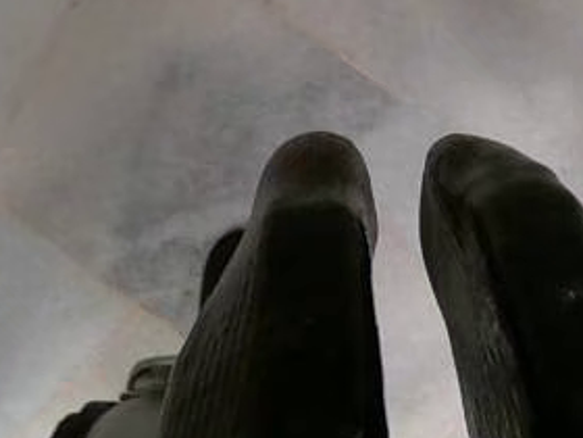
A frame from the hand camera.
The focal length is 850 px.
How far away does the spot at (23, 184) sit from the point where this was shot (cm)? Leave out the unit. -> 67.3
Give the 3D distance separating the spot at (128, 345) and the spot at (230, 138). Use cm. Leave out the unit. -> 18.1
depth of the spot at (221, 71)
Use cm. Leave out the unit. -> 65.8
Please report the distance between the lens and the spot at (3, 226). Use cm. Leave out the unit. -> 67.7
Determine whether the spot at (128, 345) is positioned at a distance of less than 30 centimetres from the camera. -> no
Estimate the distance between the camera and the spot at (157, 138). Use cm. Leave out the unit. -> 66.5
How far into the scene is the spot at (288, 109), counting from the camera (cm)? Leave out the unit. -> 65.9
